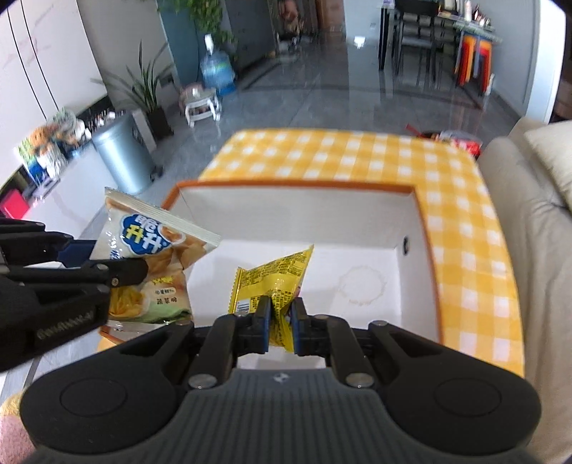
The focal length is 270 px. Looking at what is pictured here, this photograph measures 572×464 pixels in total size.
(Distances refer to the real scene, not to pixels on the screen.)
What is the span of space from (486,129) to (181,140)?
2114mm

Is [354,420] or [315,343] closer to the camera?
[354,420]

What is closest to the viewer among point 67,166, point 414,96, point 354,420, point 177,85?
point 354,420

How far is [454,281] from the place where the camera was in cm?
30.4

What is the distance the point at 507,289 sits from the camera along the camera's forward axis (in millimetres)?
279

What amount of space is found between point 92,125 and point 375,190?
5.542 feet

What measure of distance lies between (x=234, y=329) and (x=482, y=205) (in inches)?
19.16

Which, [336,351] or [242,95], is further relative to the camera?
[242,95]

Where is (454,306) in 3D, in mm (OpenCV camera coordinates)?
(218, 83, 282)

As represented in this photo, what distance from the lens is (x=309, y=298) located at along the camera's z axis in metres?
0.323

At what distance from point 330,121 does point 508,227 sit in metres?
1.273

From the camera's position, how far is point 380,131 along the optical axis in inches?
54.14

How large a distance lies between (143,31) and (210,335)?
231.3 centimetres

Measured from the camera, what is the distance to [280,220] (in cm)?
34.7

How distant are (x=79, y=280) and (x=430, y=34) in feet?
10.392

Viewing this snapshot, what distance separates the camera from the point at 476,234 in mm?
345

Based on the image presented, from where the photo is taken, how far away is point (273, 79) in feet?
7.261

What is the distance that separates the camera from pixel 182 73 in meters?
1.929

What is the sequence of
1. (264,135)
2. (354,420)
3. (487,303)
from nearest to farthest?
(354,420) < (487,303) < (264,135)

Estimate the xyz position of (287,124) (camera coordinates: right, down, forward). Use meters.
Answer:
(0.031, -0.716, 1.528)

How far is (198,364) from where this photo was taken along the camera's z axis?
6.2 cm

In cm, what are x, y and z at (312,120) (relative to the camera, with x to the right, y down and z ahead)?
(18.4, -74.3, 152.5)

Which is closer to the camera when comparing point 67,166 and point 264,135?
point 264,135
